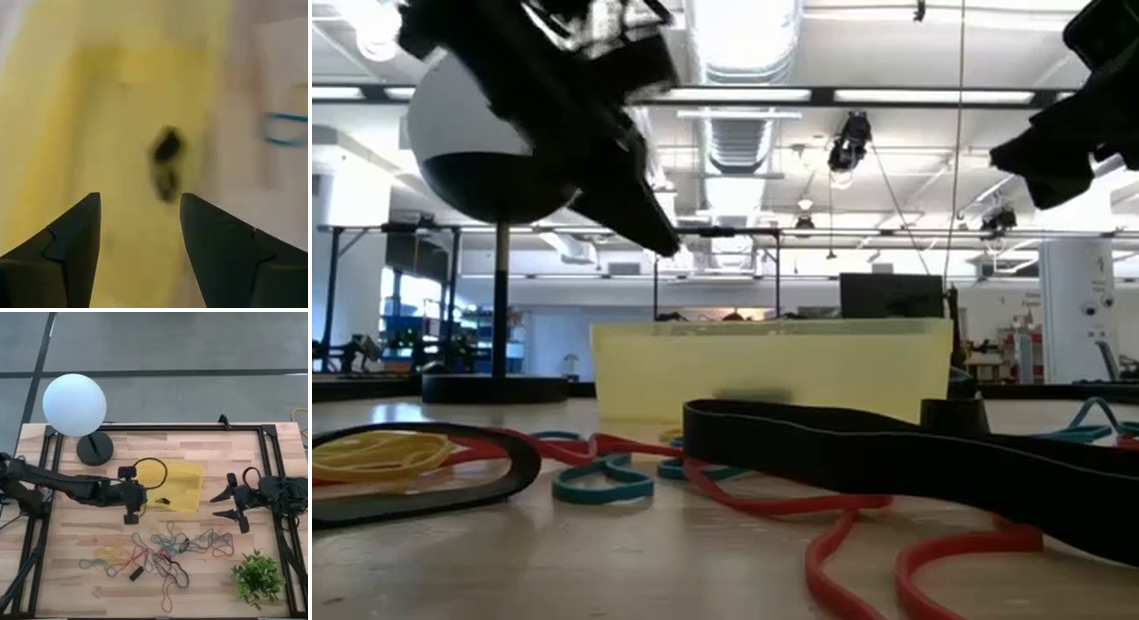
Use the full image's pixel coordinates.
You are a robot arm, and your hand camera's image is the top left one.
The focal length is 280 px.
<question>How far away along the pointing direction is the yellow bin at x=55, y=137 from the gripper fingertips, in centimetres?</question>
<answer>17.8</answer>
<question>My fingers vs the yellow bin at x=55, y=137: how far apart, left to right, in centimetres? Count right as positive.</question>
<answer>-7.4</answer>
